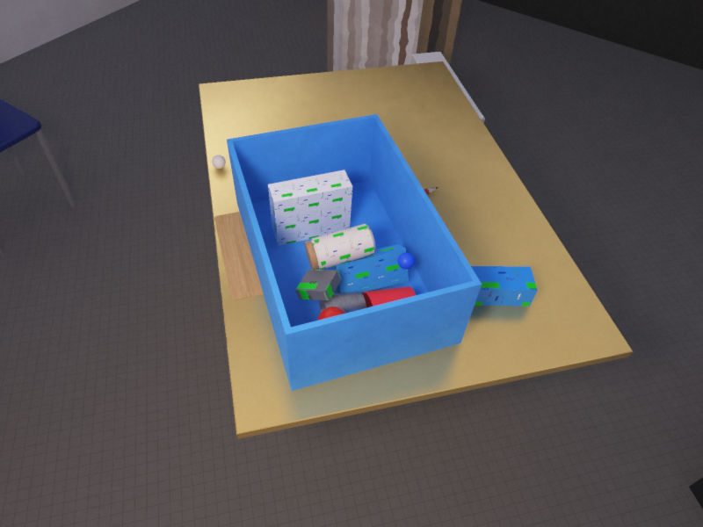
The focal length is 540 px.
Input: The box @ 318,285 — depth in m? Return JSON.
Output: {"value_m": 1.20}
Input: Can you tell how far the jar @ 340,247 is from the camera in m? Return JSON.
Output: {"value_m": 1.22}
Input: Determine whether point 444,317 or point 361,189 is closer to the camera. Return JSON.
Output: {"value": "point 444,317"}
